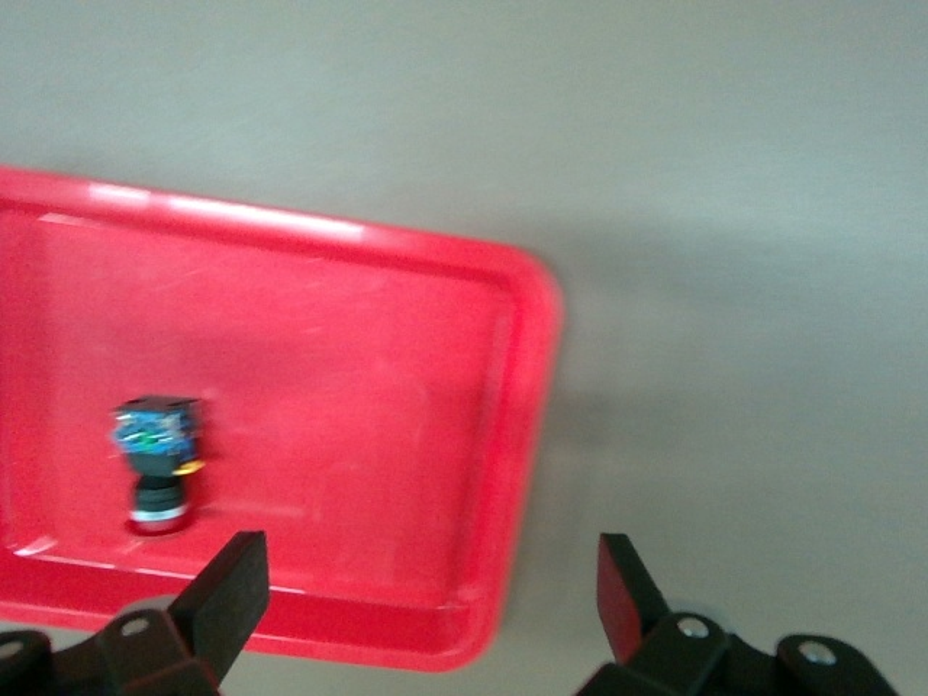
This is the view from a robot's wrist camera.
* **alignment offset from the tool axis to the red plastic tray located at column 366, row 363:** left: 4.9 cm / up: 4.3 cm
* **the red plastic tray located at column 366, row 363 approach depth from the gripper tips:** 16.5 cm
